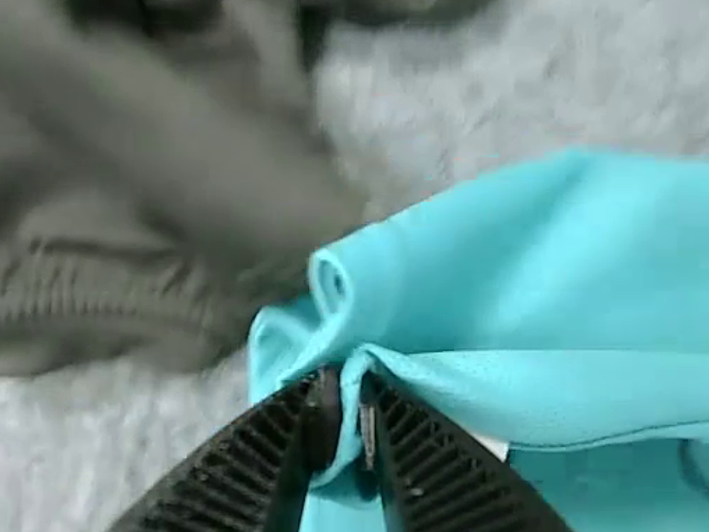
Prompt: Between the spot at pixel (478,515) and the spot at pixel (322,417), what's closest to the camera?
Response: The spot at pixel (478,515) is nearer.

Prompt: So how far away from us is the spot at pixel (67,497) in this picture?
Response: About 16.7 centimeters.

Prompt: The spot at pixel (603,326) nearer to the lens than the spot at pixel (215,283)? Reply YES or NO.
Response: YES

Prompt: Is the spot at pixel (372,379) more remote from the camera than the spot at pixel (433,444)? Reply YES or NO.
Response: YES

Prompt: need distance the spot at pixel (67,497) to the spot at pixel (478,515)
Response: Around 12.5 centimeters, point to point.

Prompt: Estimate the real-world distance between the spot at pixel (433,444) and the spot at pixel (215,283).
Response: It comes to 8.7 centimeters.

